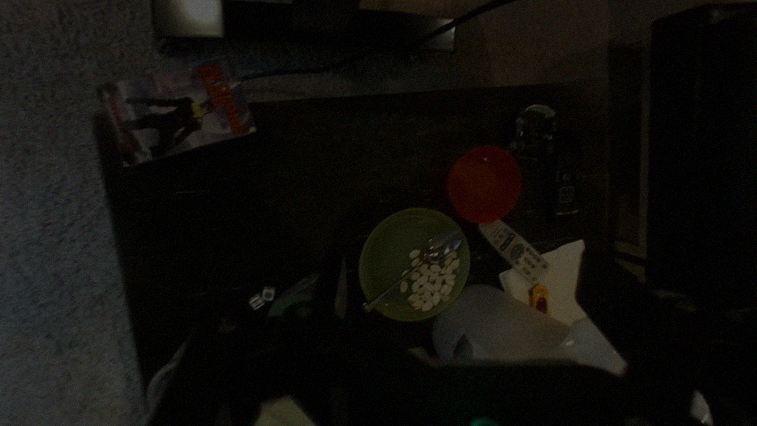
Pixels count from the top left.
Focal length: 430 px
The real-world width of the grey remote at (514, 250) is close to 4.7 cm.
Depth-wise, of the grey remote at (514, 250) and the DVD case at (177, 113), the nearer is the DVD case.
